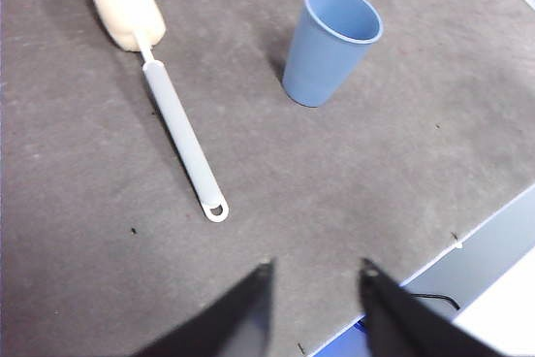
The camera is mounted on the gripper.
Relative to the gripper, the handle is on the left.
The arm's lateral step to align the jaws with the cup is 30 mm right.
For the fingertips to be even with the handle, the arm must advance 250 mm.
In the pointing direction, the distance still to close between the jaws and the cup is 392 mm.
